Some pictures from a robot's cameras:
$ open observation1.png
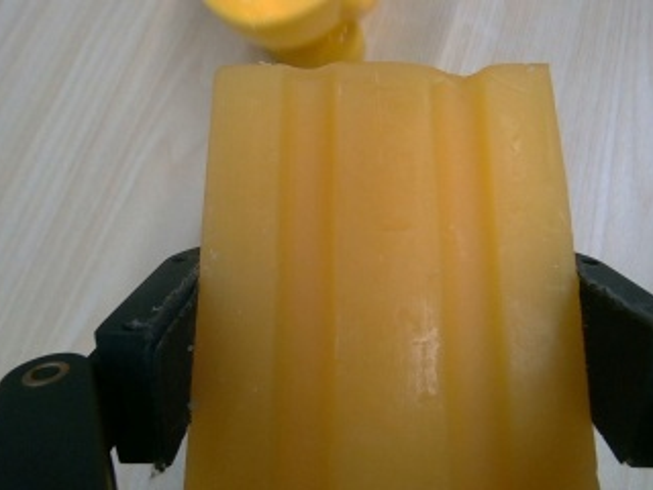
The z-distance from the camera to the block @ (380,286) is 8 cm.
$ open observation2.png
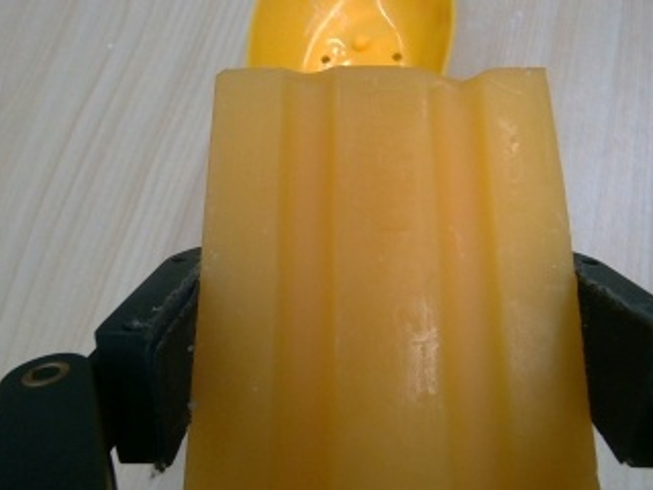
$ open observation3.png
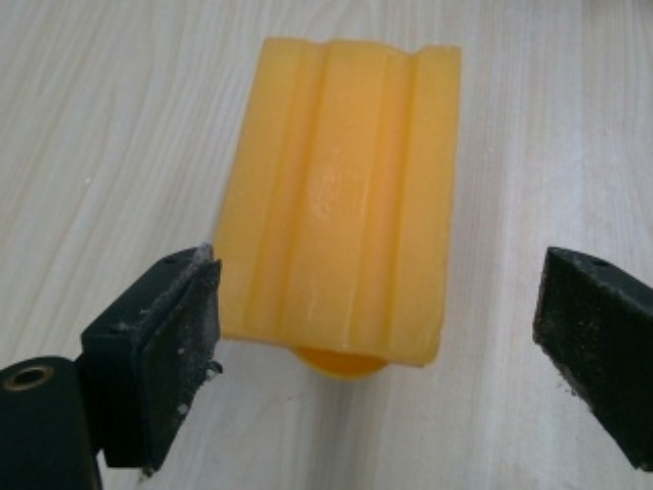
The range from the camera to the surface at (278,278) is 13 cm.
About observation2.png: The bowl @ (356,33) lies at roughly 20 cm from the camera.
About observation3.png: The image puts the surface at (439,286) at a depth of 12 cm.
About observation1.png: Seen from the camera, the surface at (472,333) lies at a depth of 7 cm.
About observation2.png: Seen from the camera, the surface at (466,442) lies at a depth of 7 cm.
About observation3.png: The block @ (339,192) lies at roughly 13 cm from the camera.
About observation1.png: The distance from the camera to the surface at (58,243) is 18 cm.
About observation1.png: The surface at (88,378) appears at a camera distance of 6 cm.
